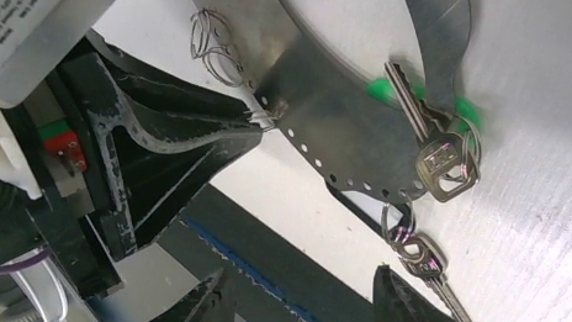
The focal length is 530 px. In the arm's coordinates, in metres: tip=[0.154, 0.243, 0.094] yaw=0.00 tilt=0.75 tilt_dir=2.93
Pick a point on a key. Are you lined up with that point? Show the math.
Key: at (420, 257)
Spot straight below the gripper: (433, 167)
Error right in the image ≈ -0.003 m
Error up in the image ≈ -0.056 m
Image right, in the arm's axes = (cos(yaw), sin(yaw)) = (cos(0.00), sin(0.00)) = (1.000, 0.000)
Image up, in the arm's axes = (-sin(yaw), cos(yaw)) = (0.000, 1.000)
Move = error right × image right + error up × image up = -0.003 × (1.000, 0.000) + (-0.056) × (0.000, 1.000) = (-0.003, -0.056) m
New position = tip + move = (0.154, 0.243) + (-0.003, -0.056) = (0.151, 0.187) m
Distance to move = √((-0.003)² + (-0.056)²) = 0.056 m
Lined up (within 0.02 m)? 0.056 ≥ 0.02, so no
